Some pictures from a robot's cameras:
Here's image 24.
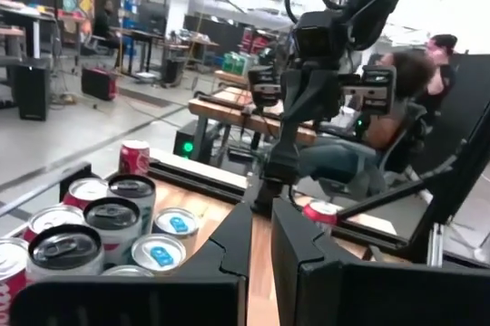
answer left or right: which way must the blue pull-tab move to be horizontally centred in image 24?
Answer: Right.
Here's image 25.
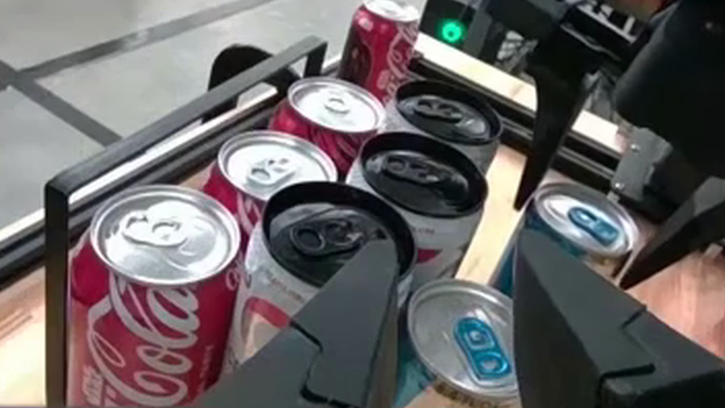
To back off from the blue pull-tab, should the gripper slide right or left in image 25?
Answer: Left.
